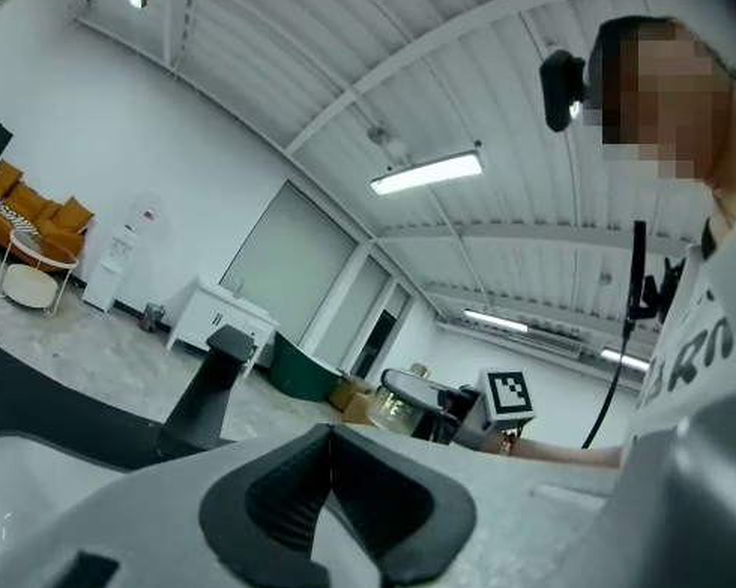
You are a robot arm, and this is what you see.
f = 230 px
Give me the depth of the faucet. [feet] Answer: Roughly 0.6 ft.
Would you say the surface at <164, 188> or the surface at <424, 255> is farther from the camera? Answer: The surface at <424, 255>.
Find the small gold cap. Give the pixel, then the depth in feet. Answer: Small gold cap not visible.
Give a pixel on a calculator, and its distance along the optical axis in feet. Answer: Not found.
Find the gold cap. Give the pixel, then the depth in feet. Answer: Not in the image.
